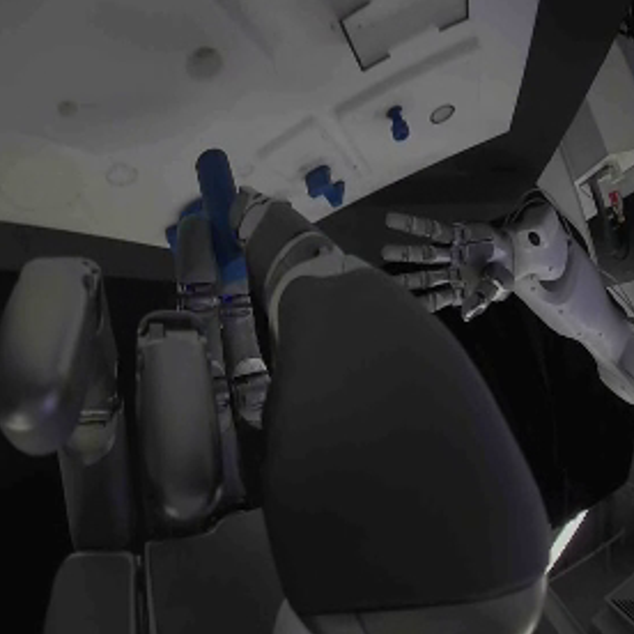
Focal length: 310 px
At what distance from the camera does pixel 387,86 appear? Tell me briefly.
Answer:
Pixel 387,86 sits 195 millimeters from the camera.
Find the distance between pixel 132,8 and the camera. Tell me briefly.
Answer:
The camera's distance to pixel 132,8 comes out to 87 millimeters.
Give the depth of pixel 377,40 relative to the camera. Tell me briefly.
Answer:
Measured from the camera, pixel 377,40 is 139 millimeters away.
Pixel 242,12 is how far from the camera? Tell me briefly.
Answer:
The z-distance from the camera to pixel 242,12 is 120 millimeters.
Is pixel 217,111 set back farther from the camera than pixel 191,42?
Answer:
yes
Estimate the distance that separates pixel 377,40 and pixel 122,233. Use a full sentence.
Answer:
The direct distance between pixel 377,40 and pixel 122,233 works out to 260 millimeters.
